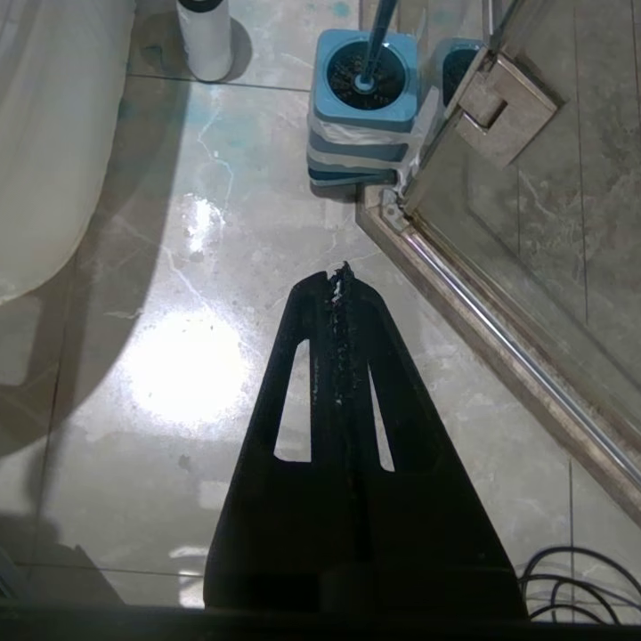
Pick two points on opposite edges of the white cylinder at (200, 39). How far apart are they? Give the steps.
True span ≈ 5.5 cm
Edges: (183, 42), (230, 35)
Apparent span = √((230 - 183)² + (42 - 35)²) = 48 px
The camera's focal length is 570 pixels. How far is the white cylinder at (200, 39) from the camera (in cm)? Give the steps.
Distance from the camera = focal length × true span / apparent span = 570 × 5.5 / 48 = 65.3 cm
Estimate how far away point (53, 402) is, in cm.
62.7
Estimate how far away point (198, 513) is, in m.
0.599
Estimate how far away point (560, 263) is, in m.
0.510
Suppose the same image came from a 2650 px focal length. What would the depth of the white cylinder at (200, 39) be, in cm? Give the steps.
Distance from the camera = focal length × true span / apparent span = 2650 × 5.5 / 48 = 303.6 cm
